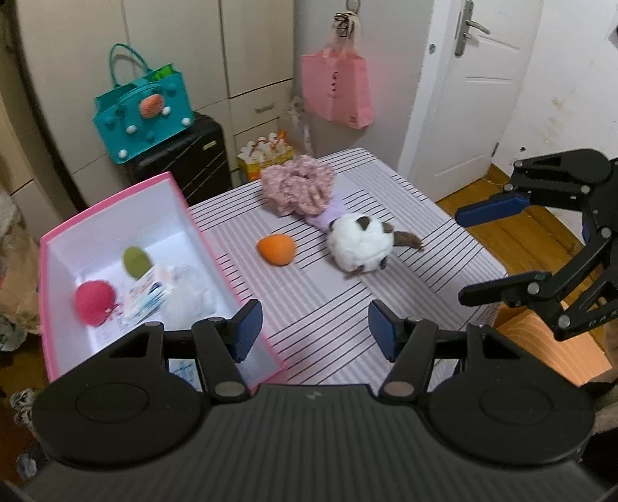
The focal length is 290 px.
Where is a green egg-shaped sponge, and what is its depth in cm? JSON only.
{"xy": [135, 260], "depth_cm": 33.1}
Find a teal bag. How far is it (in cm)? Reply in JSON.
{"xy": [142, 115], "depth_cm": 66.6}
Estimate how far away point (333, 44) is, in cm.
89.1
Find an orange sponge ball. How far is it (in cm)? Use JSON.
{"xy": [275, 249], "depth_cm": 35.9}
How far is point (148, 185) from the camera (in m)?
0.321
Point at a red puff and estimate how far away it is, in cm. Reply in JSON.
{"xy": [94, 301], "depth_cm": 28.1}
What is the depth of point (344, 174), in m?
0.517
